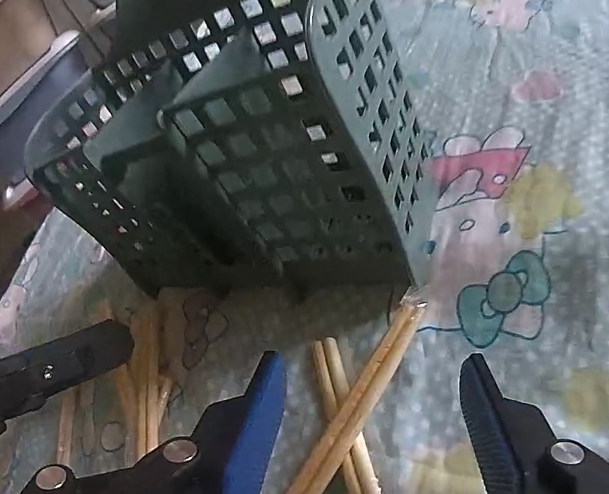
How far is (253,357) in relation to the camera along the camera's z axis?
0.648 ft

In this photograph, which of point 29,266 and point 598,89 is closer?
point 598,89

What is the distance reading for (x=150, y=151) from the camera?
0.525ft

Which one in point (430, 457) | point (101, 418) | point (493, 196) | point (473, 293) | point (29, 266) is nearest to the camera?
point (430, 457)

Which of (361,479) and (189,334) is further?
(189,334)

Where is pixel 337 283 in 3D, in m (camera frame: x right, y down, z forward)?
(0.014, 0.016, 0.199)

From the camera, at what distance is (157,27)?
196mm

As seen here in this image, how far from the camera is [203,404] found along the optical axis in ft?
0.635

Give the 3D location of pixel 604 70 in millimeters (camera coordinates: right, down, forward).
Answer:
(171, -106, 207)

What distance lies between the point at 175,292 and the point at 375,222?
0.467 ft

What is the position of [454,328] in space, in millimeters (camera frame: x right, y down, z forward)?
(56, 31, 161)

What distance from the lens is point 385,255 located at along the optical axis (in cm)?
17.1

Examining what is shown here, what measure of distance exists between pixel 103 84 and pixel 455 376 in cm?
23.5

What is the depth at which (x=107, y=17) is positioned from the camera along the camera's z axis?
2.092ft

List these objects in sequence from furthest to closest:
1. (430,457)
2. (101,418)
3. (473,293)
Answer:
(101,418) → (473,293) → (430,457)

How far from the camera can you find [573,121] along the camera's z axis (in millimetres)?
194

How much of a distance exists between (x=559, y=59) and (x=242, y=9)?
19.2cm

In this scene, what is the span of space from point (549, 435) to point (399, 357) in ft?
0.292

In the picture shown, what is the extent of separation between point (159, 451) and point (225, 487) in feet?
0.053

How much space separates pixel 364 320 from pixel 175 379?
0.100m

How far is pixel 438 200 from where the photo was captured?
0.671 feet

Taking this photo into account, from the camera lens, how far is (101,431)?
213mm

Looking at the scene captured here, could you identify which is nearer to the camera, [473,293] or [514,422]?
[514,422]
